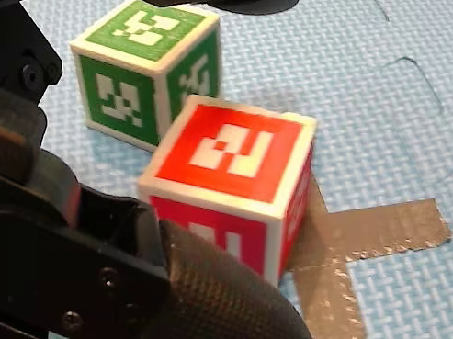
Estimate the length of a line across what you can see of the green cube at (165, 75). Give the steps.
True size ≈ 4.4 cm
Edge pixels: (77, 75), (220, 75)
Apparent size = 220 - 77 = 143 px
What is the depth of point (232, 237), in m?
0.133
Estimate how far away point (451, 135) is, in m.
0.192
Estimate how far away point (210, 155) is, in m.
0.138
